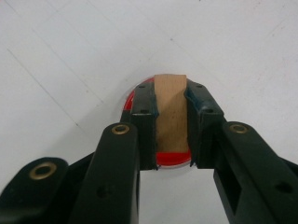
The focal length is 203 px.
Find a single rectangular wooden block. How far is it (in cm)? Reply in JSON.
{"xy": [170, 114], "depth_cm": 10.2}
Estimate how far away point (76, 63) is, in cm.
19.3
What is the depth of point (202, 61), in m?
0.194
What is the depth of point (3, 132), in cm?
18.0
